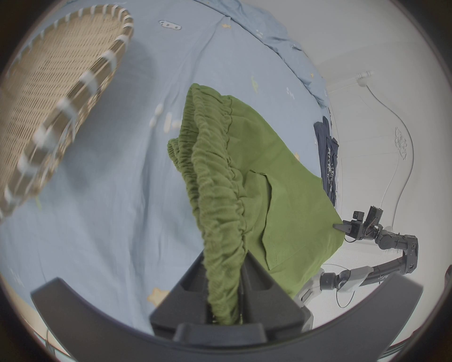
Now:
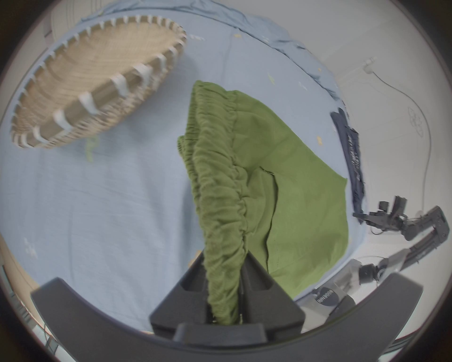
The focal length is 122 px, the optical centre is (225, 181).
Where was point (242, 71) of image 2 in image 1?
[217, 72]
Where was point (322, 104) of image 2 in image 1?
[307, 113]
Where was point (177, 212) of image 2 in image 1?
[128, 260]
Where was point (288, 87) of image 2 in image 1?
[272, 93]
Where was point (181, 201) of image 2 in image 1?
[130, 250]
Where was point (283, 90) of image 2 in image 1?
[265, 98]
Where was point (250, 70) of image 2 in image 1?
[229, 70]
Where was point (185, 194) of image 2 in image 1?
[133, 243]
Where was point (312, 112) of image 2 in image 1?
[294, 124]
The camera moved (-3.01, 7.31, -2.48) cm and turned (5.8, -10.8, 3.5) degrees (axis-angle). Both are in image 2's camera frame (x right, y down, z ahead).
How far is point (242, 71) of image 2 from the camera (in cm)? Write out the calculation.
Match in image 1: (217, 72)
Lens distortion: too large to triangulate
Depth by eye ≈ 22.4 cm
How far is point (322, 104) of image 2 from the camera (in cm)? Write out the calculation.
Match in image 1: (307, 113)
Lens distortion: too large to triangulate
Depth by eye ≈ 40.3 cm
